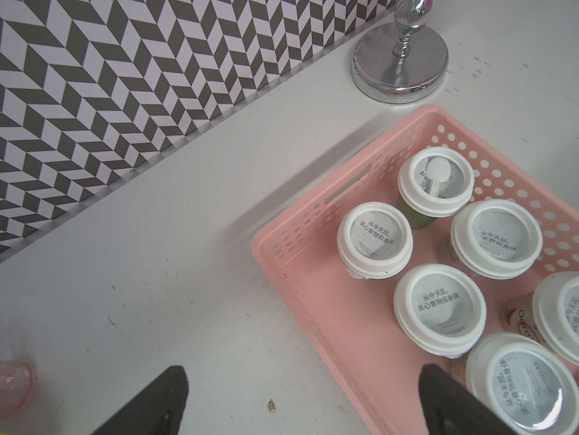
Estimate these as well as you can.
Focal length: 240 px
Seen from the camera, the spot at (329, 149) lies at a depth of 377 millimetres.
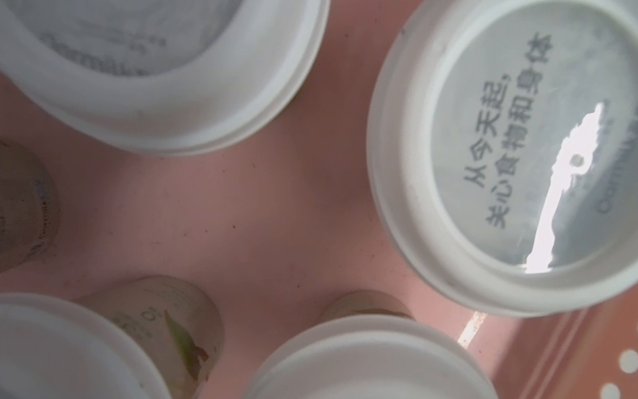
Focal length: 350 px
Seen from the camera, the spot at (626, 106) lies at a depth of 72 millimetres.
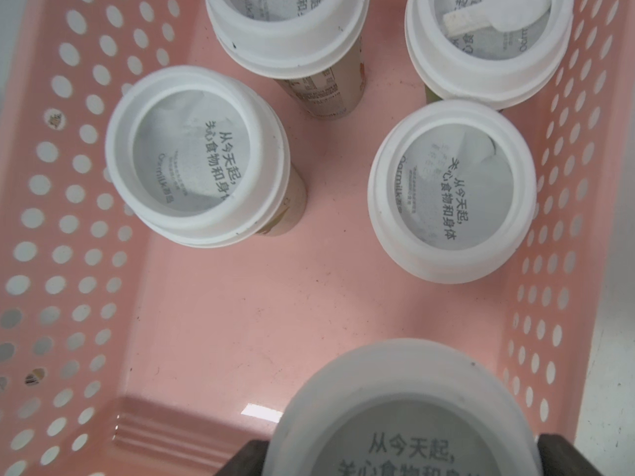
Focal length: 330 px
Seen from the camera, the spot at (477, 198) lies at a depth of 134 millimetres.
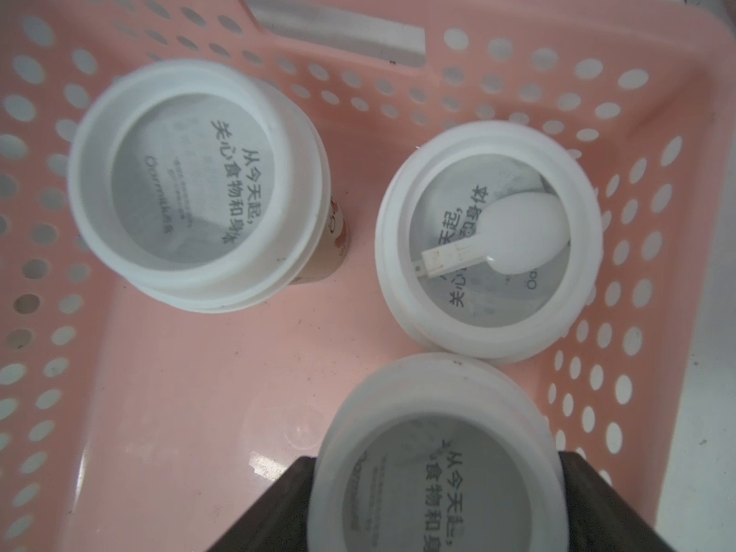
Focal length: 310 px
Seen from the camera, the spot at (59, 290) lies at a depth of 172 millimetres.
